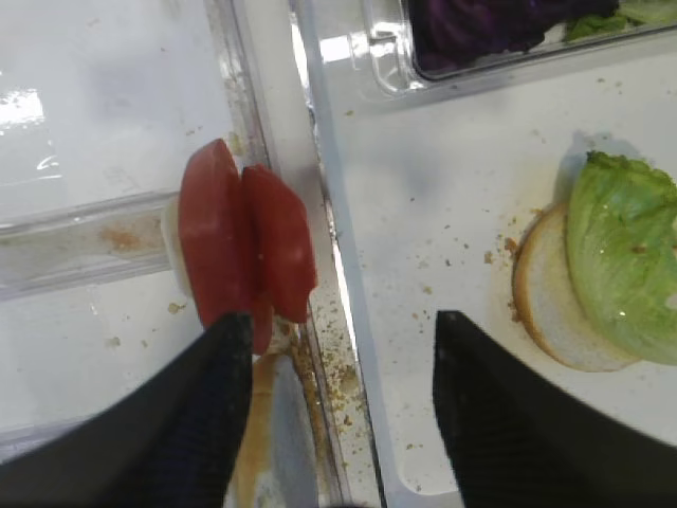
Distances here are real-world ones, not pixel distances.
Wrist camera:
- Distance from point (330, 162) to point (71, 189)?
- 0.119m
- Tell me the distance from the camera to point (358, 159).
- 0.240m
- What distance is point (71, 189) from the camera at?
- 0.238m
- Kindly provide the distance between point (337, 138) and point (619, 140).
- 0.132m
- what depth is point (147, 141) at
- 0.236m
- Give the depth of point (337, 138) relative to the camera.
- 0.238m
